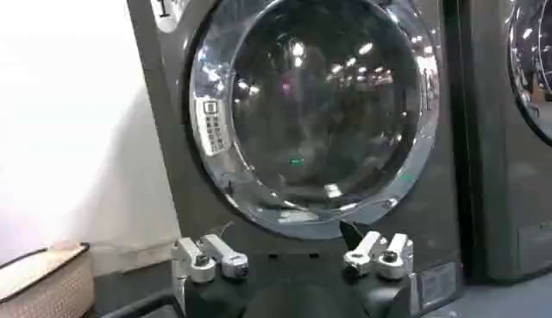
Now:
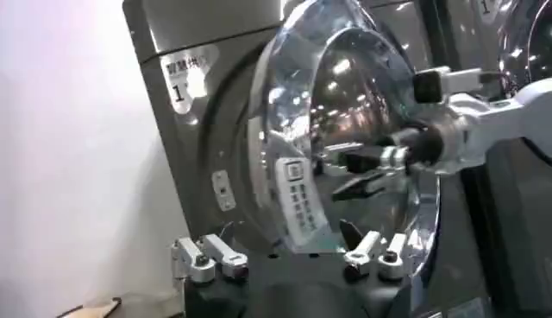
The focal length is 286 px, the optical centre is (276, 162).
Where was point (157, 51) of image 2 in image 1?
out of view
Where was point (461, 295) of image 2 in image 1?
[438, 259]
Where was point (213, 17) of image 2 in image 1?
out of view
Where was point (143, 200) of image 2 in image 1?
[121, 145]
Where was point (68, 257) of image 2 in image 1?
[36, 198]
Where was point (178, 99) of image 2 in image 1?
[162, 15]
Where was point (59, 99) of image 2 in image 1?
[27, 23]
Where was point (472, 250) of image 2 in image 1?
[454, 216]
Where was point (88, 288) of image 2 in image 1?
[57, 231]
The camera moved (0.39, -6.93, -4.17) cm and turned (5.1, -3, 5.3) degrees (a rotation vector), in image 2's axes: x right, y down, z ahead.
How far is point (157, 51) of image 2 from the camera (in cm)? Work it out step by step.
Same point in image 1: out of view, so can't triangulate
Estimated depth ≈ 57.6 cm
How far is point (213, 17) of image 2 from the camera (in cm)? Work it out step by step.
Same point in image 1: out of view, so can't triangulate
Estimated depth ≈ 58.9 cm
